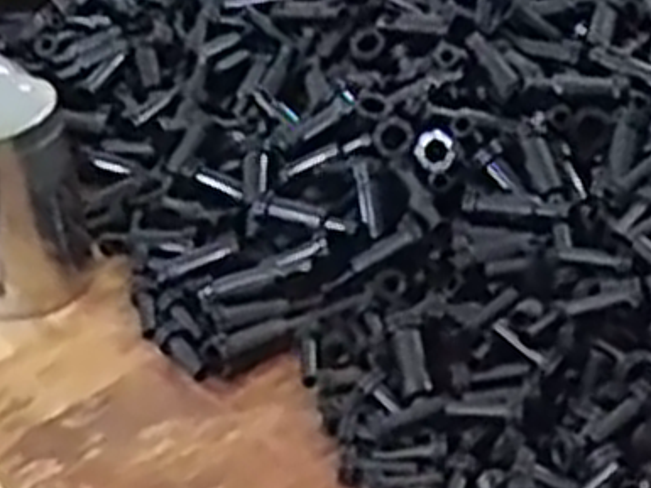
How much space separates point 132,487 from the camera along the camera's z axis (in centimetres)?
62.2

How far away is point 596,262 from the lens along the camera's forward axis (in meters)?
0.649

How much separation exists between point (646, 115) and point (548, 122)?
2.25 inches

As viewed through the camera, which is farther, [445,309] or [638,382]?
[445,309]

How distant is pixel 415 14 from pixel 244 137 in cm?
15.3

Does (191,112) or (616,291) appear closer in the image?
(616,291)

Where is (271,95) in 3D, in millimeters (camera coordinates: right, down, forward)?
(-36, -101, 870)

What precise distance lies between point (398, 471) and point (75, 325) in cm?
23.0

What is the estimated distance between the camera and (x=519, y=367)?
24.45 inches

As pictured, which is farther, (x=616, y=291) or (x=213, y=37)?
(x=213, y=37)

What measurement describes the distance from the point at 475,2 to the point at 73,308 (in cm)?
33.4

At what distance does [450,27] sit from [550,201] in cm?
18.1

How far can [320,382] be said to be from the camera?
26.12 inches

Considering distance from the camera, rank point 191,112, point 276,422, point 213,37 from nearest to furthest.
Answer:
point 276,422
point 191,112
point 213,37

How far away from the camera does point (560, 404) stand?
23.90 inches

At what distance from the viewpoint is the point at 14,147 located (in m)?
0.696

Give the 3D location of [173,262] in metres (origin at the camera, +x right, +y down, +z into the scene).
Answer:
(-0.088, 0.011, 0.753)

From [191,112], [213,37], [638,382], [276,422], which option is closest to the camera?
[638,382]

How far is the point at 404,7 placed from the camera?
2.922 ft

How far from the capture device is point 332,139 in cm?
78.5

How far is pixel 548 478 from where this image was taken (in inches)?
22.41

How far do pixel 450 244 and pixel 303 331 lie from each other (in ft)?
0.303

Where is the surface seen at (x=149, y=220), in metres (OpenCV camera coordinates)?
(-0.107, -0.015, 0.792)
